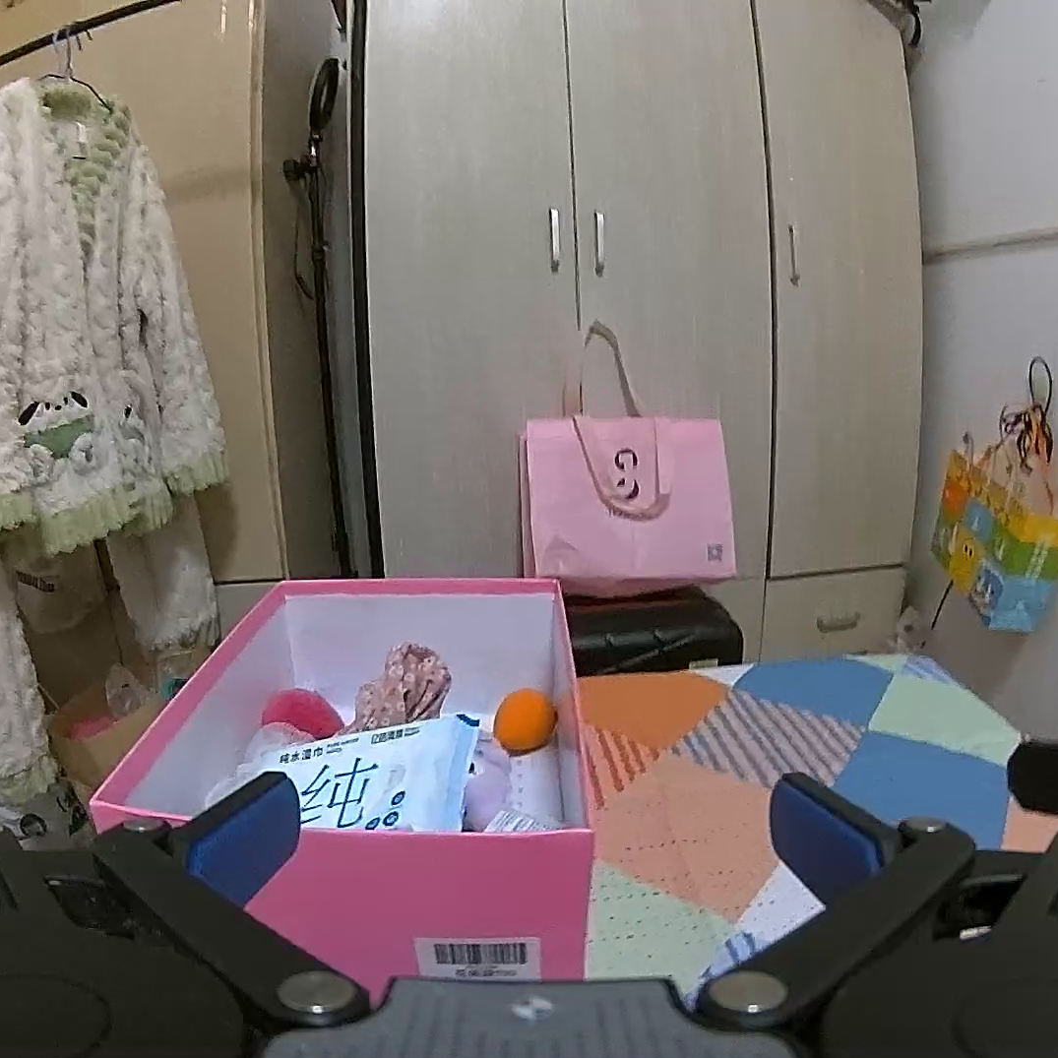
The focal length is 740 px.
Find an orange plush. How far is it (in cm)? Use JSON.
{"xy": [527, 716], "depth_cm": 49.4}
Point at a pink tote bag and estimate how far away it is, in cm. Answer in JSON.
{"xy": [625, 504], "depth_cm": 109.7}
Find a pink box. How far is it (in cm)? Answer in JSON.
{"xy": [379, 903], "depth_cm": 26.2}
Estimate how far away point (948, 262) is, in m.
1.130
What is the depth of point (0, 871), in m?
0.072
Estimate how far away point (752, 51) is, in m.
0.981
